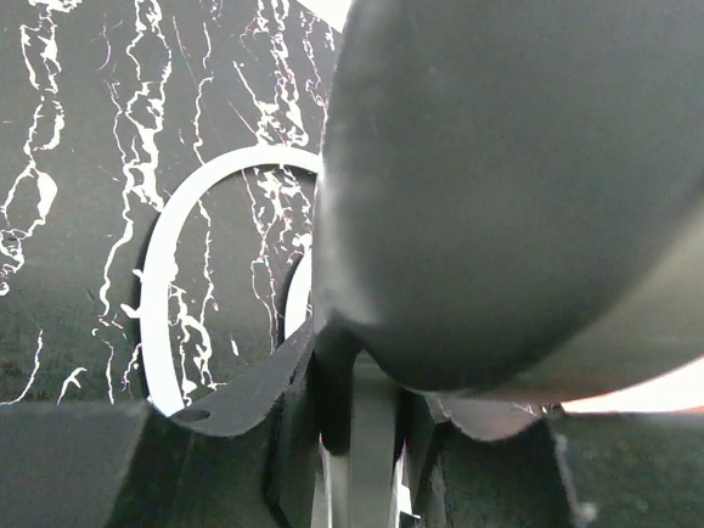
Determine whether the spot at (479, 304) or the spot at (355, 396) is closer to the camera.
the spot at (479, 304)
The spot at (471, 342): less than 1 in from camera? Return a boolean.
false
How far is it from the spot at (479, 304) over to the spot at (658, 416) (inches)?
about 1.1 in
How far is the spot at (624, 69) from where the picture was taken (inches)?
about 1.7 in
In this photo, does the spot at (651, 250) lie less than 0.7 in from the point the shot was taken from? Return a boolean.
false
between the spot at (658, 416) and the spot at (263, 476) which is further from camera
the spot at (263, 476)
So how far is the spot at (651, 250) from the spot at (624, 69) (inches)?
about 0.7 in
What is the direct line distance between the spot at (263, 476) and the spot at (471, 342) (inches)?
about 1.3 in
